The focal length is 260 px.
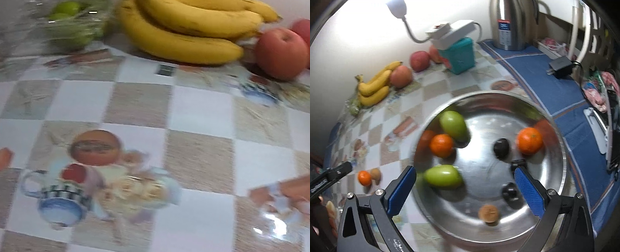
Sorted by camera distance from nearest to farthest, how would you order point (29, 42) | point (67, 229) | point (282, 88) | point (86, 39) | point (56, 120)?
point (67, 229) → point (56, 120) → point (282, 88) → point (86, 39) → point (29, 42)

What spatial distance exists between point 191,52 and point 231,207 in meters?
0.191

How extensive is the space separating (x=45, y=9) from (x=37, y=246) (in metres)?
0.396

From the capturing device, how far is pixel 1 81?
31.7 centimetres

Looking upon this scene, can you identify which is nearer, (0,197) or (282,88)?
(0,197)

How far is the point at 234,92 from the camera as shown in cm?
29.1

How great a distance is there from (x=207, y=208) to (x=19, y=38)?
37.2cm

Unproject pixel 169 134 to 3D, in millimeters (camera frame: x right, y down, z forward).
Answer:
(14, 8, 252)

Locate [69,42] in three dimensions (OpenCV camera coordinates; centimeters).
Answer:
(-11.7, -12.2, 33.8)

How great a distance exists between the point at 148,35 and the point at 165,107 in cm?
10.8

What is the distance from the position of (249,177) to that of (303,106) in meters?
0.139

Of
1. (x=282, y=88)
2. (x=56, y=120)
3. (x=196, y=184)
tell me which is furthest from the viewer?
(x=282, y=88)

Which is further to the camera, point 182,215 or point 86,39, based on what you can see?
point 86,39

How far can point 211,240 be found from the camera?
0.611ft

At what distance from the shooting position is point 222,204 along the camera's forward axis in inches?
8.11

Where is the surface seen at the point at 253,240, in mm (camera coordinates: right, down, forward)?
(82, 90, 185)

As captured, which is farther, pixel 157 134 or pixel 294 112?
pixel 294 112

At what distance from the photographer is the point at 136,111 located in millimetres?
271

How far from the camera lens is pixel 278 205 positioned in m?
0.205

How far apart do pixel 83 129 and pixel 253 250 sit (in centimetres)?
19.6

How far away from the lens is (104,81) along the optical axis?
30.1 centimetres

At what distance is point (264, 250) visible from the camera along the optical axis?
179 mm

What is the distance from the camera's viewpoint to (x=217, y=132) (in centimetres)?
25.4
